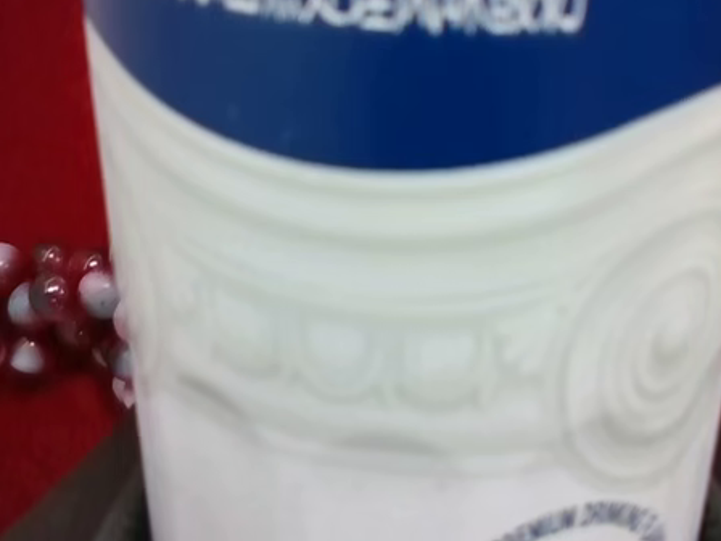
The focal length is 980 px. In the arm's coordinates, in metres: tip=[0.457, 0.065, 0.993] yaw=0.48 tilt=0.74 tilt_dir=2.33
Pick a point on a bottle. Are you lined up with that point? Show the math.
Bottle: at (446, 300)
Where the gripper would land if lowered straight down: (561, 477)
Error right in the image ~ 0.015 m (measured in the arm's xy plane; from this camera angle, the point appears left of the landing spot)
Error up in the image ~ 0.005 m
Image right, in the arm's axes = (cos(yaw), sin(yaw)) = (cos(0.48), sin(0.48)) = (0.887, 0.462)
Image up, in the arm's axes = (-sin(yaw), cos(yaw)) = (-0.462, 0.887)
Move = error right * image right + error up * image up = 0.015 * (0.887, 0.462) + 0.005 * (-0.462, 0.887) = (0.011, 0.011) m
Goal = tip + move = (0.457, 0.065) + (0.011, 0.011) = (0.468, 0.076) m
Length of the move = sqrt(0.011**2 + 0.011**2) = 0.016 m
Lined up (within 0.02 m)? 0.016 < 0.02, so yes
